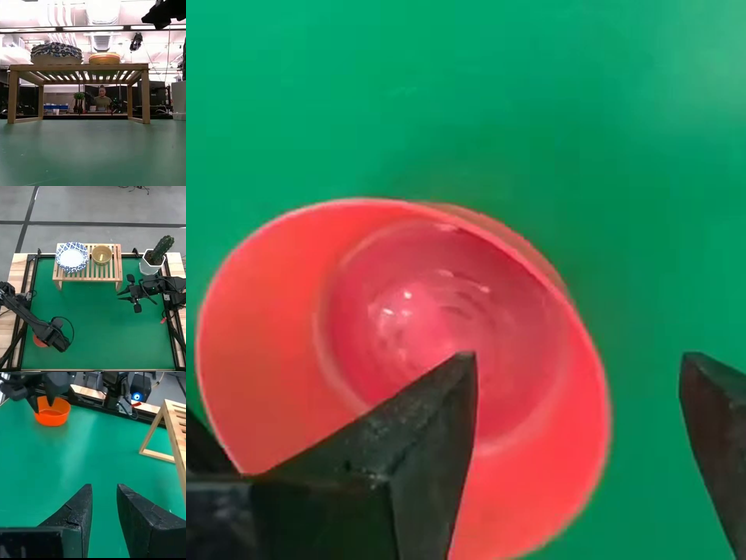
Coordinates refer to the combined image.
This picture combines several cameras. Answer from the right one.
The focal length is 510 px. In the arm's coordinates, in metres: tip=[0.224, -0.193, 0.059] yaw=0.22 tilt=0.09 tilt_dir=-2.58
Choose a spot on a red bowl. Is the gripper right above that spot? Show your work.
Red bowl: at (406, 336)
Going straight down, the gripper lands at: (581, 272)
Error right in the picture ≈ -0.060 m
Error up in the picture ≈ -0.022 m
Picture right, in the arm's axes = (cos(yaw), sin(yaw)) = (cos(0.22), sin(0.22)) = (0.976, 0.218)
Picture up, in the arm's axes = (-sin(yaw), cos(yaw)) = (-0.218, 0.976)
Move = error right * picture right + error up * picture up = -0.060 * (0.976, 0.218) + (-0.022) * (-0.218, 0.976) = (-0.054, -0.035) m
Goal = tip + move = (0.224, -0.193) + (-0.054, -0.035) = (0.170, -0.228) m
Distance to move = sqrt((-0.054)^2 + (-0.035)^2) = 0.064 m
Lined up (within 0.02 m)? 0.064 >= 0.02, so no
